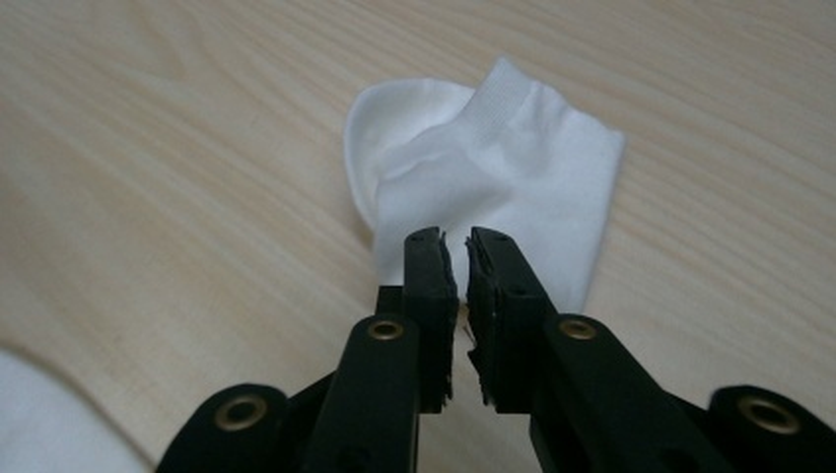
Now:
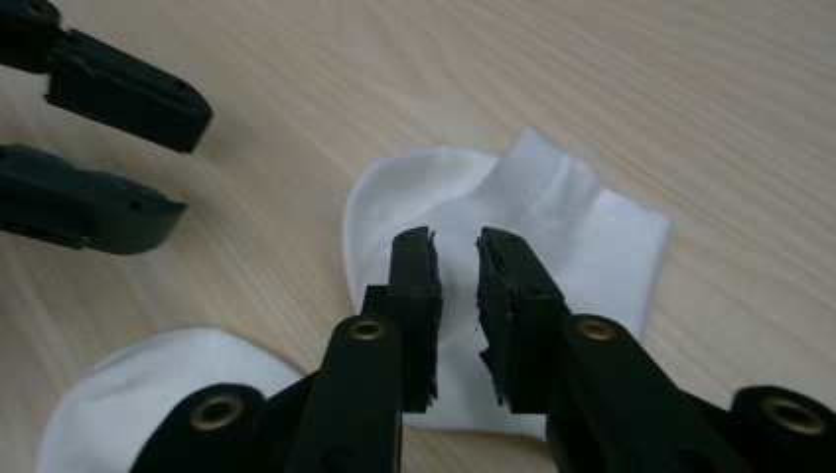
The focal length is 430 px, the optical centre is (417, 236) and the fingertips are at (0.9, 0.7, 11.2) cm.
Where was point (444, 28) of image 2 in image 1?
[207, 9]
